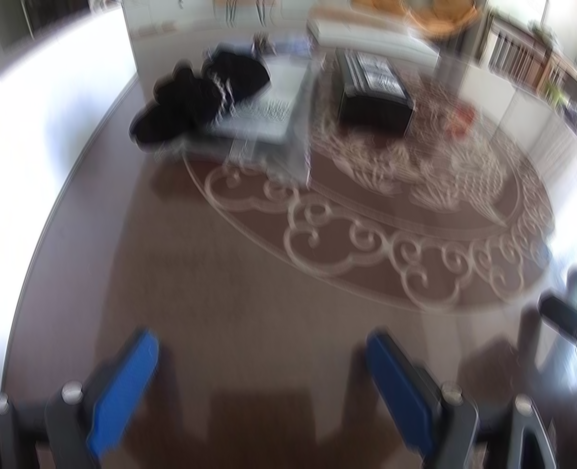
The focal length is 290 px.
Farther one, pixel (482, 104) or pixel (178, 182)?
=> pixel (482, 104)
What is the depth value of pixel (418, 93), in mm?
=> 284mm
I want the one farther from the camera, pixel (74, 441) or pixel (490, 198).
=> pixel (490, 198)
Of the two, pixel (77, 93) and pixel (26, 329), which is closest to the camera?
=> pixel (26, 329)
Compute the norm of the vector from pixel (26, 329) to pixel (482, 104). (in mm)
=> 521mm
